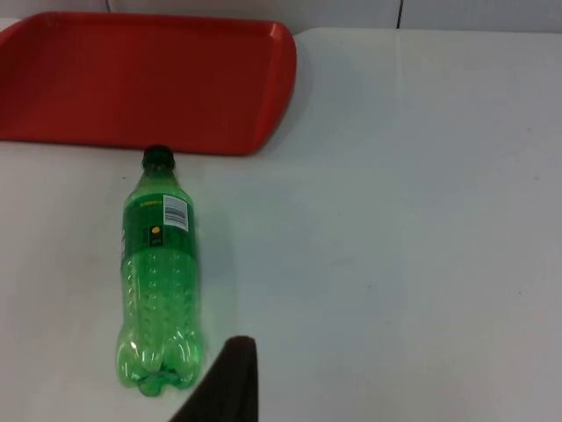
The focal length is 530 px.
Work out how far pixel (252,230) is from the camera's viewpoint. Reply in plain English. About 509mm.
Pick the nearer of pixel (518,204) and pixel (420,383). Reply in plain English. The nearer one is pixel (420,383).
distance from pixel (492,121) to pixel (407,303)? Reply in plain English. Straight line: 269mm.
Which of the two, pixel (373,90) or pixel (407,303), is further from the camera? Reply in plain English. Pixel (373,90) sits farther back.
